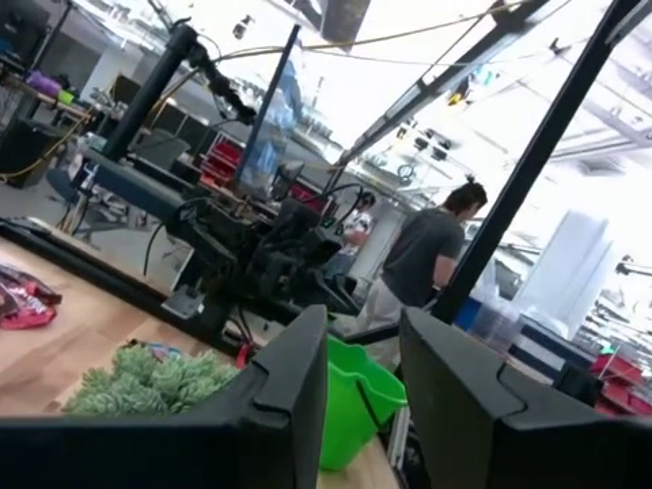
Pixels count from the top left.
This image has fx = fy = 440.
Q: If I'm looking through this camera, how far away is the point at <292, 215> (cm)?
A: approximately 70.1 cm
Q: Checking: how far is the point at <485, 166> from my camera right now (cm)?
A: approximately 472.9 cm
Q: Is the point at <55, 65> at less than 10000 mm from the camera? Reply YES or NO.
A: YES
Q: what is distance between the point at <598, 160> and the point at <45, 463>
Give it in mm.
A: approximately 4687 mm
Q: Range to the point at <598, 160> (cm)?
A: approximately 394.1 cm
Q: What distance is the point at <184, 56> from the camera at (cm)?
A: approximately 110.8 cm
